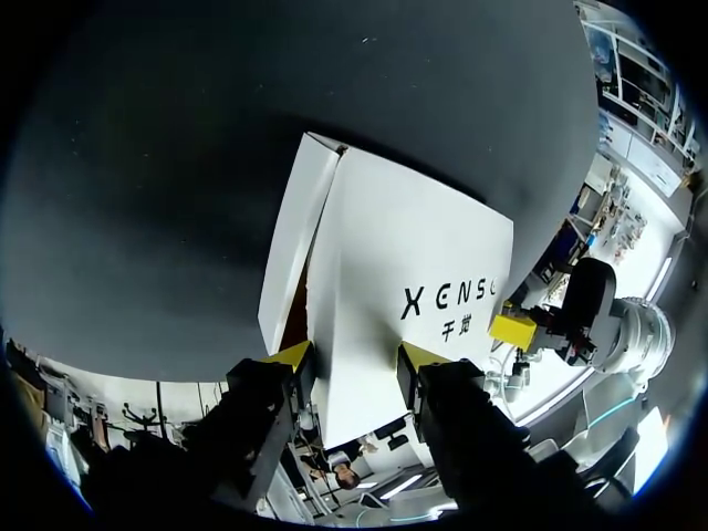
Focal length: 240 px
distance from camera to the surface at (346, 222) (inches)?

Maybe 4 in.

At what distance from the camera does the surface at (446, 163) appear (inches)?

6 in, roughly.

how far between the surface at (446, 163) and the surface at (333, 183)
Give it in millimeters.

approx 112 mm

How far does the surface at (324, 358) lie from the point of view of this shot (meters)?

About 0.11 m from the camera.

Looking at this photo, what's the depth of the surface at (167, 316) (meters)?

I'd estimate 0.13 m.

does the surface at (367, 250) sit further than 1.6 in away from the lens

Yep.

